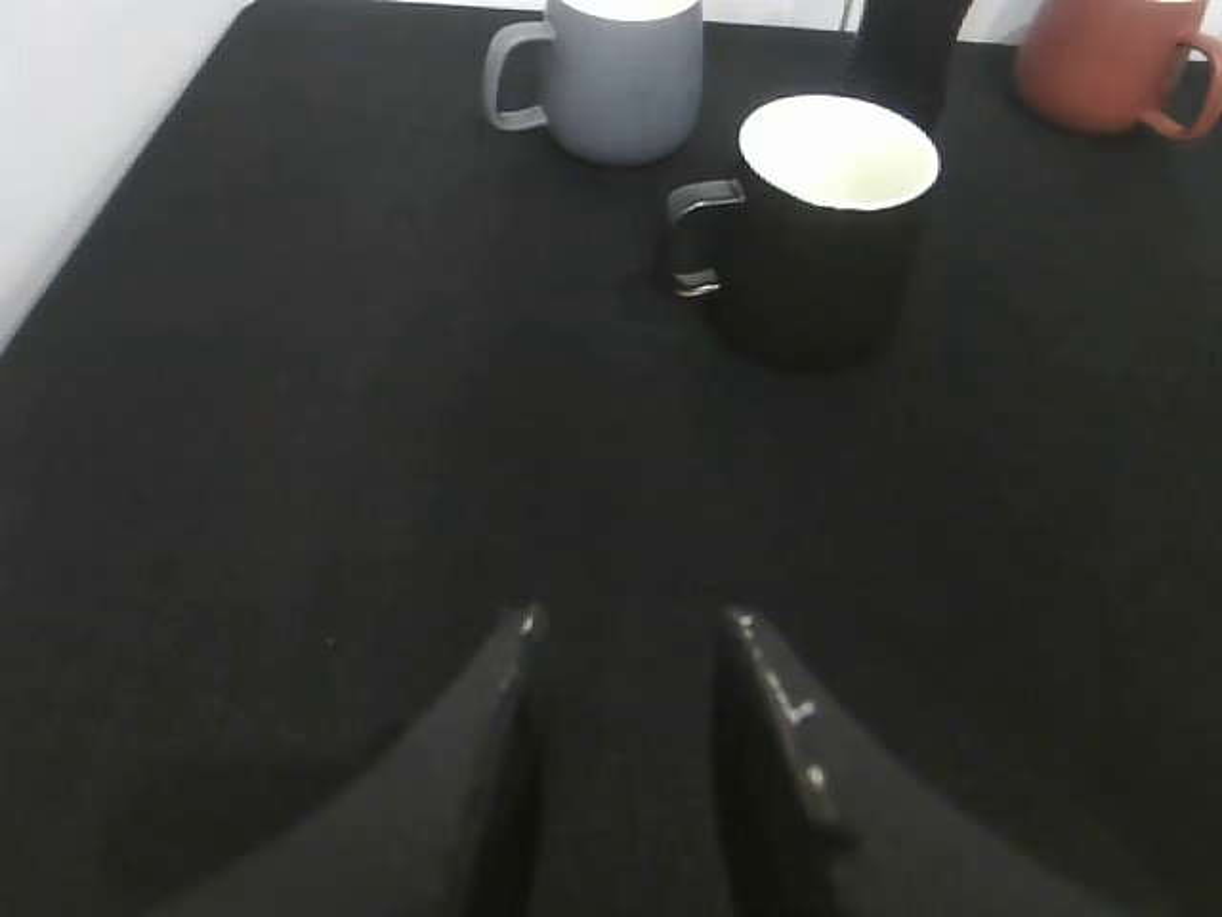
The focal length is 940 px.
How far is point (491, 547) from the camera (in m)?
0.337
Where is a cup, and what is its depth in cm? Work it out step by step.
Location: (621, 58)
Endpoints: (484, 83), (701, 83)
Apparent size = 701 - 484 = 217 px
Physical size ~ 11.4 cm
Distance from the camera = focal length * physical size / apparent size = 940 * 11.4 / 217 = 49.4 cm
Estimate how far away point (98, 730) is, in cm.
28.6
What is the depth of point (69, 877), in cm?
25.8
